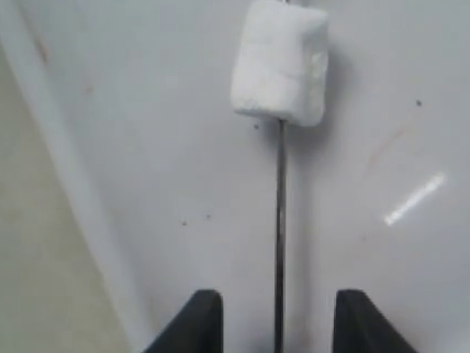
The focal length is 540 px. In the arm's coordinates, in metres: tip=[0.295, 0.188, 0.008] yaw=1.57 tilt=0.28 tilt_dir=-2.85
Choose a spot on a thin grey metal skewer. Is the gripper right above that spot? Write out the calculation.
Thin grey metal skewer: at (281, 163)
Where the gripper would land: (283, 308)
Error right in the image ≈ -0.001 m
Error up in the image ≈ 0.036 m
Image right, in the arm's axes = (cos(yaw), sin(yaw)) = (cos(1.57), sin(1.57)) = (0.001, 1.000)
Image up, in the arm's axes = (-sin(yaw), cos(yaw)) = (-1.000, 0.001)
Move = error right × image right + error up × image up = -0.001 × (0.001, 1.000) + 0.036 × (-1.000, 0.001) = (-0.036, -0.001) m
Target = tip + move = (0.295, 0.188) + (-0.036, -0.001) = (0.259, 0.187) m
Distance to move = √((-0.036)² + (-0.001)²) = 0.036 m
Lined up (within 0.02 m)? 0.036 ≥ 0.02, so no
